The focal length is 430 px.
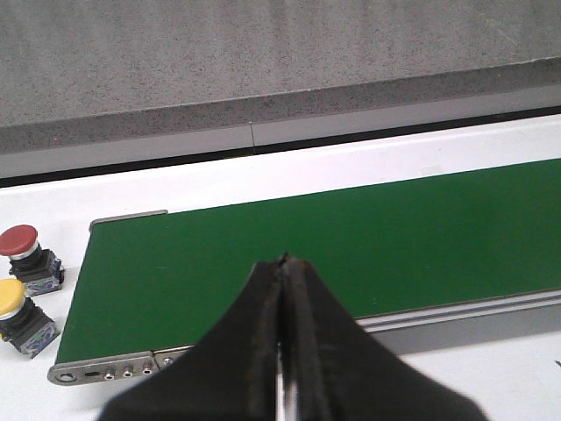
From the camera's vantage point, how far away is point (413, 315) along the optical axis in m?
0.343

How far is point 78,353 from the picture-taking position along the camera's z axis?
335mm

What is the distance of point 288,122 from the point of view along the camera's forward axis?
0.588m

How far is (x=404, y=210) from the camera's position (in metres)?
0.419

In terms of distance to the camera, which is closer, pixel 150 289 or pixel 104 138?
pixel 150 289

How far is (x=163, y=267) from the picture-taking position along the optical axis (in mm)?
391

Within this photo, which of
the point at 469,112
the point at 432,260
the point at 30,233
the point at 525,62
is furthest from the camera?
the point at 469,112

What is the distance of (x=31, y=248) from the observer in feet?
1.388

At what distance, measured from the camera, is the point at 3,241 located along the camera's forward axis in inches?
16.45

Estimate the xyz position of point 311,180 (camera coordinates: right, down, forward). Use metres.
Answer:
(0.040, -0.014, 0.563)

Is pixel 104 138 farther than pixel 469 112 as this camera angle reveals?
No

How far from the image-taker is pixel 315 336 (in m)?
0.077

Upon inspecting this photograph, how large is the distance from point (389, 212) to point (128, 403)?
38.3 cm

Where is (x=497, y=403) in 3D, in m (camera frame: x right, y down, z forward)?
(0.174, 0.171, 0.349)

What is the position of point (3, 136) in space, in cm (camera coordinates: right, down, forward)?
(-34.9, -6.9, 54.4)

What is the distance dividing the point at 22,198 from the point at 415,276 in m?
0.508

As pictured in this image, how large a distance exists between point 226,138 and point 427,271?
0.336 meters

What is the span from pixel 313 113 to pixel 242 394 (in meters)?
0.534

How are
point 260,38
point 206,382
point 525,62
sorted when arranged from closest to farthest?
1. point 206,382
2. point 525,62
3. point 260,38

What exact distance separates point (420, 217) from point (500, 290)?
94 millimetres

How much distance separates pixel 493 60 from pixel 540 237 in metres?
0.285

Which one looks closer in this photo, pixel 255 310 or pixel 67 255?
pixel 255 310

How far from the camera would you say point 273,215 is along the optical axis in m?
0.428
